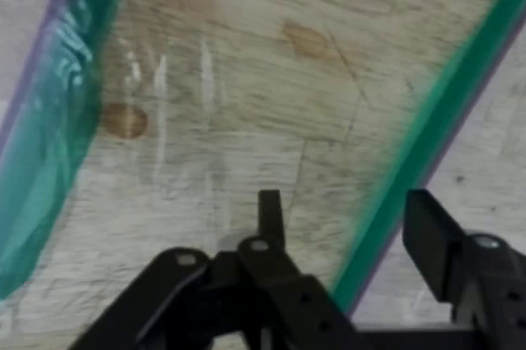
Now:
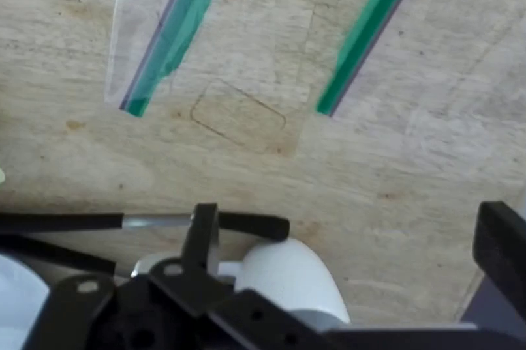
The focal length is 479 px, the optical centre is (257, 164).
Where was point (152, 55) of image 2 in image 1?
out of view
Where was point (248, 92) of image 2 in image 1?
hidden
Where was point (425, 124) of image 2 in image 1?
hidden
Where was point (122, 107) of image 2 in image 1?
out of view
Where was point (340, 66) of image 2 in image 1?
[355, 244]
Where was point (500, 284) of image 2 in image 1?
on the gripper
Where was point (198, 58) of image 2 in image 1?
[71, 258]
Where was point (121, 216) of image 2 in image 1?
out of view
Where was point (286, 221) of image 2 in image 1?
out of view
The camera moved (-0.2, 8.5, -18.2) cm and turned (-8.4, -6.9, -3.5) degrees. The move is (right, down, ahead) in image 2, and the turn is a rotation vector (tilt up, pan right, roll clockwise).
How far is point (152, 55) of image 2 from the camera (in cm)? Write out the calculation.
In image 1: out of view, so can't triangulate
Estimated depth ≈ 35.9 cm
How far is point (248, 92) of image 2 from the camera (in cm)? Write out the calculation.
In image 1: hidden, so can't triangulate
Estimated depth ≈ 38.2 cm
